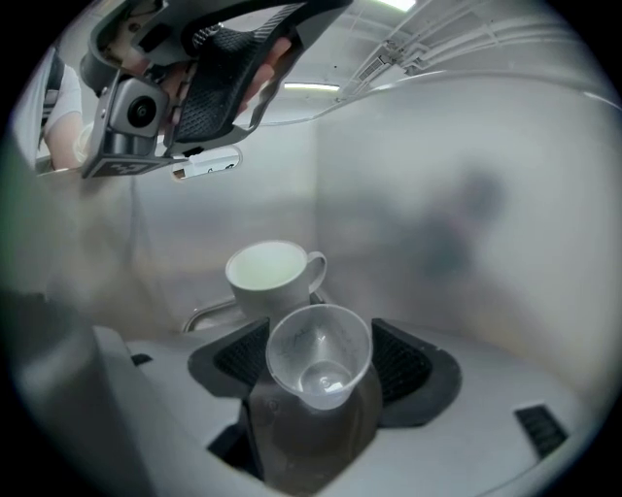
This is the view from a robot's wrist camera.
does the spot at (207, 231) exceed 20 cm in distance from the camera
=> yes
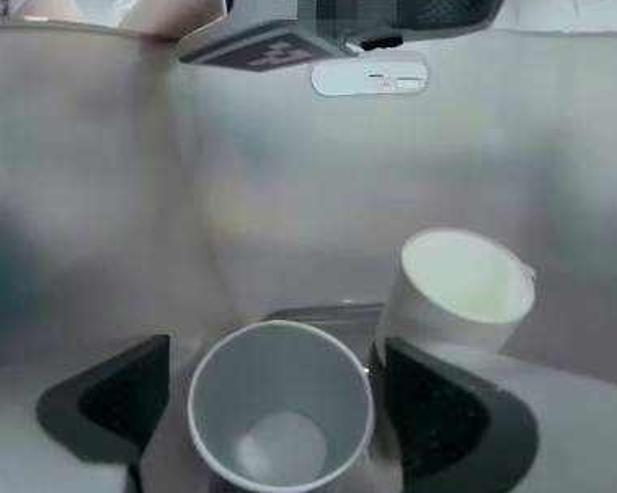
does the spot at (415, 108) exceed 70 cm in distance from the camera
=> no
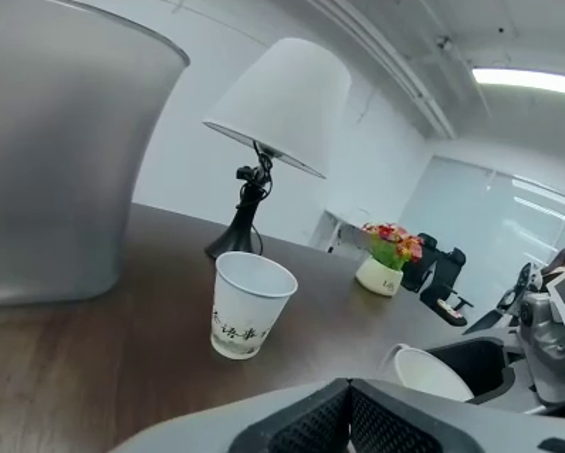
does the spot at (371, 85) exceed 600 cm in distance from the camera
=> no
